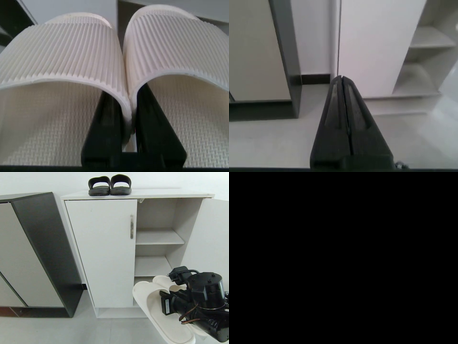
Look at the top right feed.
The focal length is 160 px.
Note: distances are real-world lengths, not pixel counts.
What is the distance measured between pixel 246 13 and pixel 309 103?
1.675ft

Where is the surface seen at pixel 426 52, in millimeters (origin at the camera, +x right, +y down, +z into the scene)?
(410, -167, 817)

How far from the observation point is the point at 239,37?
45.2 centimetres

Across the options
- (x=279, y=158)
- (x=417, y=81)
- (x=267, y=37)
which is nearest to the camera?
(x=267, y=37)

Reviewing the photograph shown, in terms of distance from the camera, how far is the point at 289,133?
675mm

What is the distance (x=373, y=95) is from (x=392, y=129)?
193mm

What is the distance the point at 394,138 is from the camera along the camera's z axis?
71.3cm

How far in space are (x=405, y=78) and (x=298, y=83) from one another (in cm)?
53.6

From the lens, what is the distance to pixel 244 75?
0.538m

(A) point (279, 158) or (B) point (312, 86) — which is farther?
(B) point (312, 86)

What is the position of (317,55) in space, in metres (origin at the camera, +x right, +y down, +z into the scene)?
(-0.139, -0.160, 0.819)

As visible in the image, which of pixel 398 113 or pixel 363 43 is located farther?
pixel 398 113

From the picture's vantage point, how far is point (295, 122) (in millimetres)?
722

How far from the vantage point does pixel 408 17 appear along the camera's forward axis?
0.489 metres

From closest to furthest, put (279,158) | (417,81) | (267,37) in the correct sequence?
(267,37) → (279,158) → (417,81)

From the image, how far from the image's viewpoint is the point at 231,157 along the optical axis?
1.896 feet

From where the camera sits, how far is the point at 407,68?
851 mm

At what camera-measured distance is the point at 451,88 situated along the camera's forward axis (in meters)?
0.688

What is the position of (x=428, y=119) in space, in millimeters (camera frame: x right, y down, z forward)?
(415, 163, 801)

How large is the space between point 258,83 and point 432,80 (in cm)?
76.9

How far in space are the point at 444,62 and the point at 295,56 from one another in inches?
25.74

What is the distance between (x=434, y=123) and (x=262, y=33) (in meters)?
0.834

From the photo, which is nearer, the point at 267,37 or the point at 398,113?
the point at 267,37
